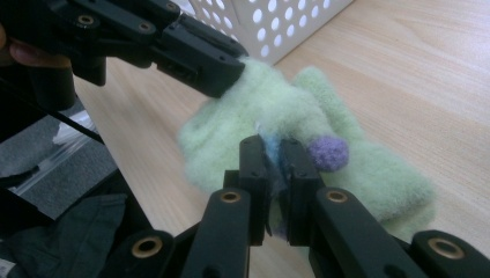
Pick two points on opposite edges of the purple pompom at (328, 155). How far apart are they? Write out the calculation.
Actual size ≈ 1.3 cm
Endpoints: (328, 136), (328, 170)
Size in the image = 170 - 136 = 34 px
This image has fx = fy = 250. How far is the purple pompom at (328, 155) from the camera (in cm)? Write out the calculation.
Depth = focal length × actual size / size in the image = 250 × 1.3 / 34 = 9.6 cm
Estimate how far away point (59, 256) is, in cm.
27.2
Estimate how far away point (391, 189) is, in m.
0.100
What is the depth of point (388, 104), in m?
0.174
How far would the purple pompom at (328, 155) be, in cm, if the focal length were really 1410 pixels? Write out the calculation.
Depth = focal length × actual size / size in the image = 1410 × 1.3 / 34 = 53.9 cm
